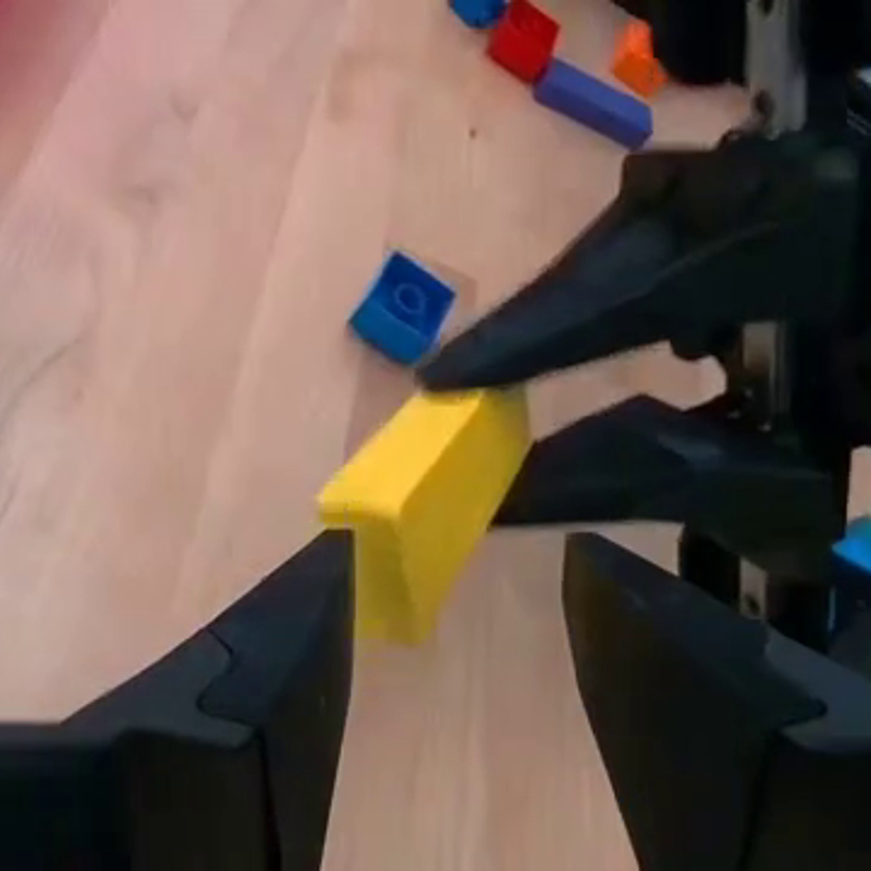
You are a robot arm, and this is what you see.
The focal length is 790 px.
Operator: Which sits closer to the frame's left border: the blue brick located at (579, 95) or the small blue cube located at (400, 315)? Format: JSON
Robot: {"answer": "the small blue cube"}
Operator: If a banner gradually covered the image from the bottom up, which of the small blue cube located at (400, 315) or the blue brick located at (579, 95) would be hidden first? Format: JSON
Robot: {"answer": "the small blue cube"}
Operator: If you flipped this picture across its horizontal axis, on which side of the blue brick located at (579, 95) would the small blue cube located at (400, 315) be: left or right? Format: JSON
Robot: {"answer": "left"}
